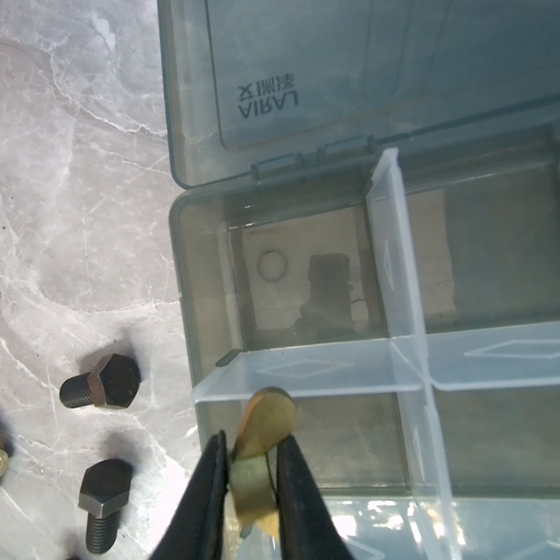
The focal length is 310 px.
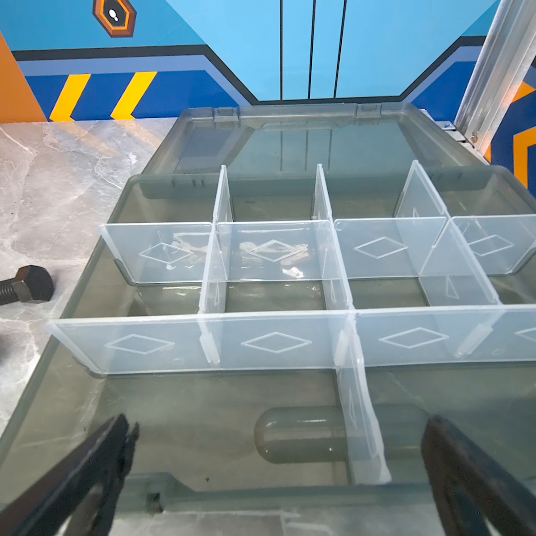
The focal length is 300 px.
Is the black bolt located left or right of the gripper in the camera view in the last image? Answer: Left.
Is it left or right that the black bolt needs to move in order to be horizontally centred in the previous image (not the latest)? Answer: Right.
